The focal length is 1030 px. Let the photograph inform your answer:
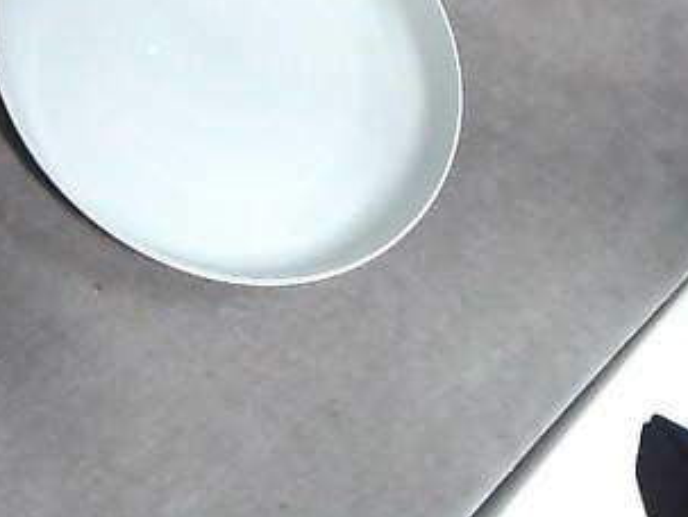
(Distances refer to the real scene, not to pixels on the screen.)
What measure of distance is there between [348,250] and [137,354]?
88mm

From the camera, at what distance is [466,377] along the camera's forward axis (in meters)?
0.41

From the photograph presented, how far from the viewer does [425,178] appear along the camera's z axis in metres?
0.41

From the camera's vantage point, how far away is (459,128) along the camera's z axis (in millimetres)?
416

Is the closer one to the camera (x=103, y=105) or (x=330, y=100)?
(x=103, y=105)

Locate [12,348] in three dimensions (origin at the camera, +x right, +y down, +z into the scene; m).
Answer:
(-0.109, 0.030, 0.333)

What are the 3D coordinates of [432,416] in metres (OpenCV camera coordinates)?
(0.033, 0.059, 0.394)

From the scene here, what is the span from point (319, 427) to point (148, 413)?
6.3cm

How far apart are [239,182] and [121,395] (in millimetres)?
91

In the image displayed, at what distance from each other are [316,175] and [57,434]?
0.14m

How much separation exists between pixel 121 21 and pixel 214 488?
17.3 centimetres

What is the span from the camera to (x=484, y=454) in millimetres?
399

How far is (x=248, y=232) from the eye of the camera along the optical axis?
14.83 inches

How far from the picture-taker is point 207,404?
0.36 meters

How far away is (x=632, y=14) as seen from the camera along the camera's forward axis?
0.50m

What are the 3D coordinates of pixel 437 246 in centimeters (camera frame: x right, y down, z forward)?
(3.7, -0.5, 41.6)

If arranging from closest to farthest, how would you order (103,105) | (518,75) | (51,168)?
(51,168)
(103,105)
(518,75)

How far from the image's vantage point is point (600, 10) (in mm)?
492

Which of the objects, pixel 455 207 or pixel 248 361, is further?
pixel 455 207

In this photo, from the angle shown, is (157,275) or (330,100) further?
(330,100)

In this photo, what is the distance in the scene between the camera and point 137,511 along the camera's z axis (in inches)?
13.26

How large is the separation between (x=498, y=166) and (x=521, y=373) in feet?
0.29

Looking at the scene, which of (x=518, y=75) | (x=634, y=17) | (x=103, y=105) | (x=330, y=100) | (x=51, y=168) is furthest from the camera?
(x=634, y=17)
